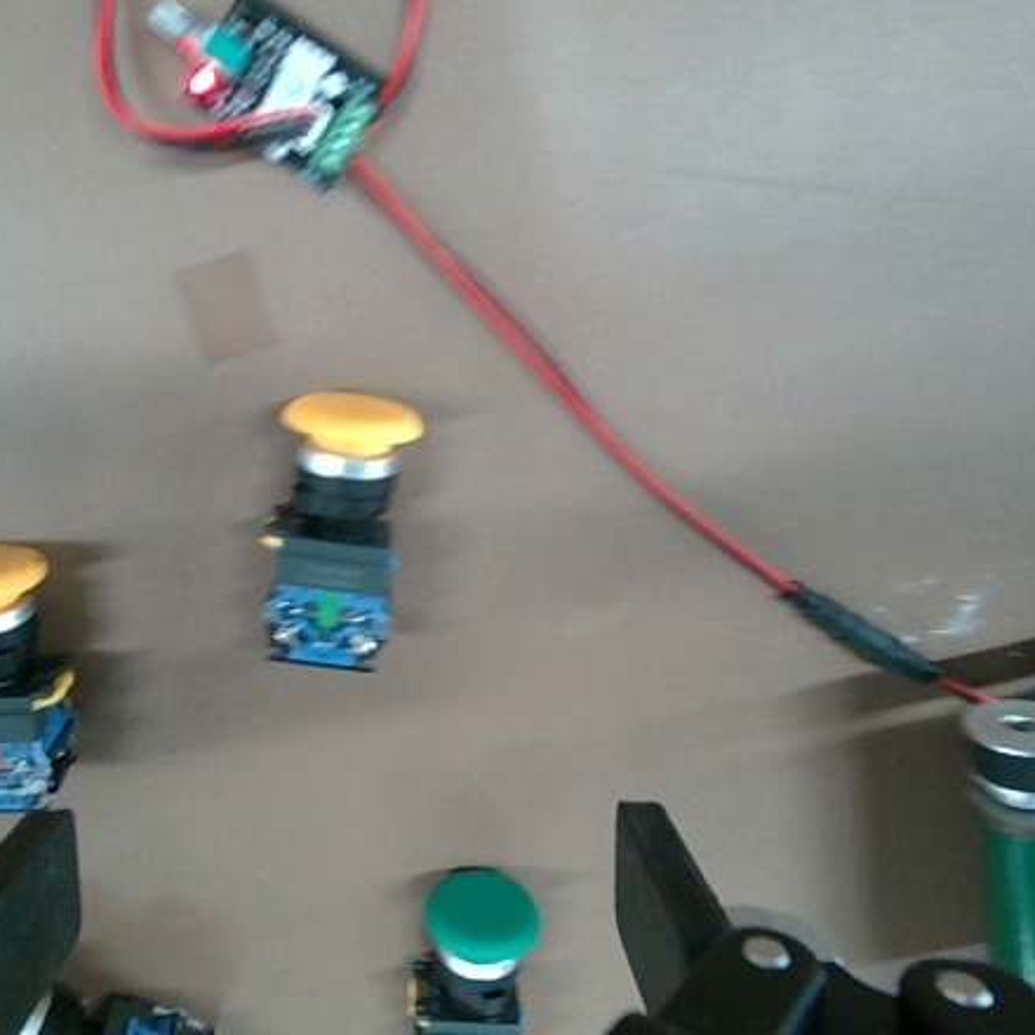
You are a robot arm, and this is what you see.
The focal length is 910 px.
How wide is the green button at <483, 916>, for grasping purposes? Report lengths in cm.
~3.7 cm
